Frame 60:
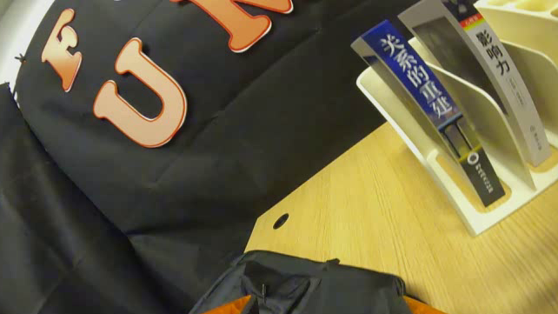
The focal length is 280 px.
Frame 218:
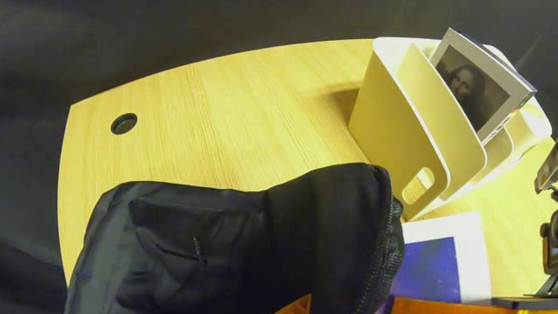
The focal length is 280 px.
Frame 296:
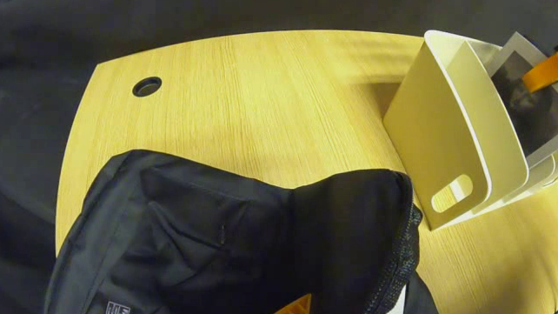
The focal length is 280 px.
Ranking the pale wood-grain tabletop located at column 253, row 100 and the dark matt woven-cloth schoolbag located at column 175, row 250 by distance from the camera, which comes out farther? the pale wood-grain tabletop
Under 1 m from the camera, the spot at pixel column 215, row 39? yes
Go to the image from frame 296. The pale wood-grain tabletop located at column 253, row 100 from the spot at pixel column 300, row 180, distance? 0.180 m
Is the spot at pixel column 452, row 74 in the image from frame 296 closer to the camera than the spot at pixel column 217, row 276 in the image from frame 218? no
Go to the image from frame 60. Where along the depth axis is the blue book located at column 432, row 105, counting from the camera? 0.233 m
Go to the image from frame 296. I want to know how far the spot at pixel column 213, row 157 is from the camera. 0.393 m
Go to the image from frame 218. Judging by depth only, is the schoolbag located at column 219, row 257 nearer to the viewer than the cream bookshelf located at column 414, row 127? yes
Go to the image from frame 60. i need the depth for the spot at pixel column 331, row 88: 0.673 m
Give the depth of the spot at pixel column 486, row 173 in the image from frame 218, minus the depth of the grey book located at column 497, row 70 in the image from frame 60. 0.192 m
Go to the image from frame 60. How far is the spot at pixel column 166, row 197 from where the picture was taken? 0.852 m
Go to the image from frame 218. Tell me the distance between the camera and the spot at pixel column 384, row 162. 0.408 m
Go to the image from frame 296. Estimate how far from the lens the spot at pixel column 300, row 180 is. 0.378 m
